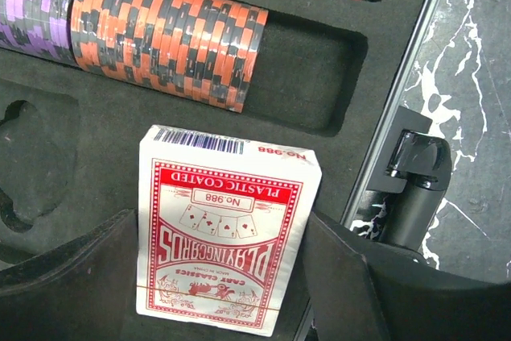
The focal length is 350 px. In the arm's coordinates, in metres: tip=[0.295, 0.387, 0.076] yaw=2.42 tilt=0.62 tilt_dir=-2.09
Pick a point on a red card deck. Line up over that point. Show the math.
Red card deck: pixel (225, 223)
Spot straight below the gripper: (220, 215)
Gap right in the picture ≈ 0.004 m
Gap up in the picture ≈ 0.003 m
Picture right, in the arm's axes = (cos(yaw), sin(yaw)) = (cos(2.42), sin(2.42)) = (-0.751, 0.661)
Picture up, in the arm's axes = (-sin(yaw), cos(yaw)) = (-0.661, -0.751)
Move = gap right × picture right + gap up × picture up = 0.004 × (-0.751, 0.661) + 0.003 × (-0.661, -0.751) = (-0.005, 0.000) m
Target = tip + move = (0.295, 0.387) + (-0.005, 0.000) = (0.290, 0.387) m
Length of the move = √((-0.005)² + 0.000²) = 0.005 m
Lined up already (within 0.02 m)? 0.005 < 0.02, so yes
